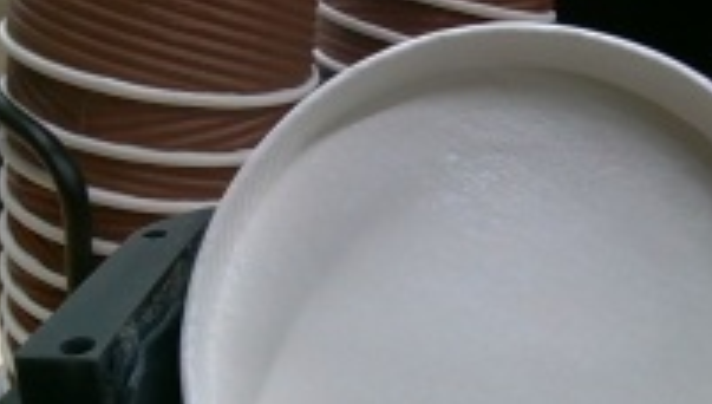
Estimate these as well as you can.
Operator: Is point (108, 72) further away from the camera than point (15, 331)?
Robot: no
Operator: the depth at point (235, 83)? Roughly is fine. Write numbers in words.
Robot: two hundred three millimetres
Operator: Quick check: how far is point (108, 72) from point (207, 313)? Roughly is fine. Write numbers in words.
Robot: one hundred twenty-seven millimetres
Operator: Please determine whether point (104, 221) is closer to the camera than point (479, 214).
Robot: no
Operator: Roughly how far is point (550, 193) from point (479, 214) in the actual scene? Roughly is fine. Write numbers in words.
Robot: eight millimetres
Operator: Estimate the camera's range to point (550, 193). Roughly is fine. Write numbers in words.
Robot: eighty-seven millimetres
Operator: In this picture, how far from the camera is point (207, 313)? Roughly is fine. Write numbers in words.
Robot: eighty-four millimetres
